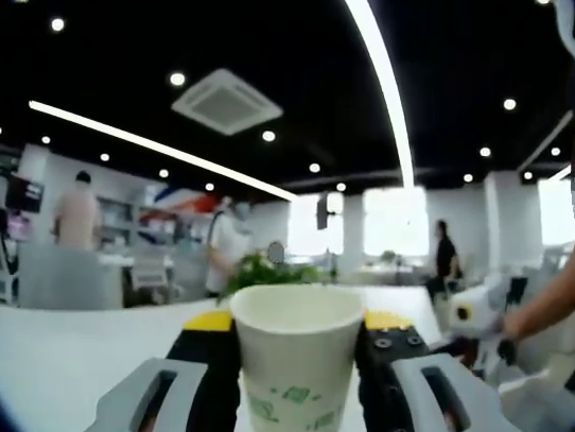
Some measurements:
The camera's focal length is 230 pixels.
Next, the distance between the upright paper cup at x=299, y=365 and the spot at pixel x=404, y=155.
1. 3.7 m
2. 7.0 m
1

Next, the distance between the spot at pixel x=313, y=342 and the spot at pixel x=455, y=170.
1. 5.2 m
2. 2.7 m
1

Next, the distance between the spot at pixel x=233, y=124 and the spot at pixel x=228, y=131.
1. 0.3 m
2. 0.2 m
2

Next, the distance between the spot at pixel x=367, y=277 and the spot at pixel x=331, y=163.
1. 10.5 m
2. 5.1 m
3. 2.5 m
3

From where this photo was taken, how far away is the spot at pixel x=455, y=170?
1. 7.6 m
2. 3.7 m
2

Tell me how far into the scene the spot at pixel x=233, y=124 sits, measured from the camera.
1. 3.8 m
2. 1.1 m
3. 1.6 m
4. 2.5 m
4

